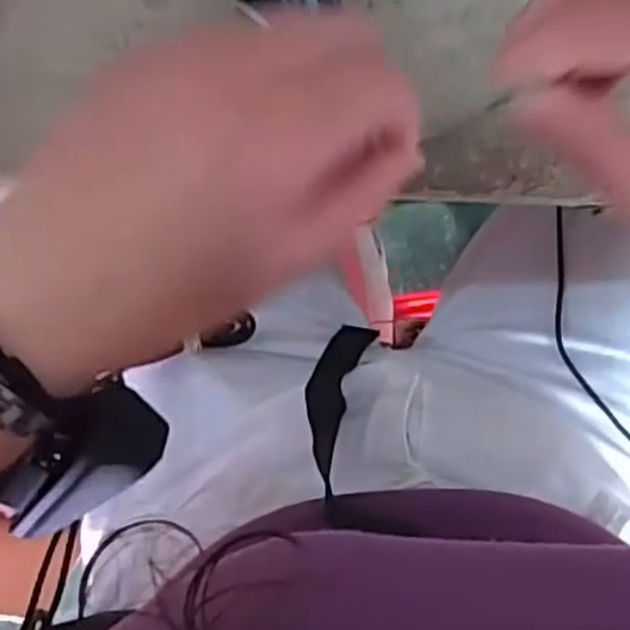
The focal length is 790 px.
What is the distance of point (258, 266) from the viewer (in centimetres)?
22.7

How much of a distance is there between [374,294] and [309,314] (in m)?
0.299

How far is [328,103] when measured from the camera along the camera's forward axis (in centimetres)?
21.4

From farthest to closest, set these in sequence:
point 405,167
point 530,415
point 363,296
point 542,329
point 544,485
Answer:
1. point 363,296
2. point 542,329
3. point 530,415
4. point 544,485
5. point 405,167

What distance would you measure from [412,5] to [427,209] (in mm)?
677

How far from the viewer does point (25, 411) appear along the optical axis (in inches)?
9.02

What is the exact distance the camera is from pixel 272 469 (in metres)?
0.413

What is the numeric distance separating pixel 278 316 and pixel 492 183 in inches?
7.24

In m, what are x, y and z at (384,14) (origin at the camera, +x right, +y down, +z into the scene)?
(0.031, -0.131, 0.341)

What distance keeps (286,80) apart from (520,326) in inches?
12.98

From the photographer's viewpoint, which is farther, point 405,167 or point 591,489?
point 591,489

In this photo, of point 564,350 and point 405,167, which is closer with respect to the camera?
point 405,167

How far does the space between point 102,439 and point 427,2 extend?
0.225 m

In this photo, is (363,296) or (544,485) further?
(363,296)

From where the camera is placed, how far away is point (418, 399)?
16.12 inches

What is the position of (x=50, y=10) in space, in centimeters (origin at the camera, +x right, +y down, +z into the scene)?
(-11.5, -13.4, 35.8)

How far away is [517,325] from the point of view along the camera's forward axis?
504 mm

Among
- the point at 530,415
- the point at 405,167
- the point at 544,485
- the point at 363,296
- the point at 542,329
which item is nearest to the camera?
the point at 405,167

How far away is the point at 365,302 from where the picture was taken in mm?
759

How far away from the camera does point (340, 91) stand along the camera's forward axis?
0.216m

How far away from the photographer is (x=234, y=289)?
0.228 metres

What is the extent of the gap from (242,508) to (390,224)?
654 mm

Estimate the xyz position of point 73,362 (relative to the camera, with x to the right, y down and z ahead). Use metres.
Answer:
(-0.066, 0.013, 0.225)
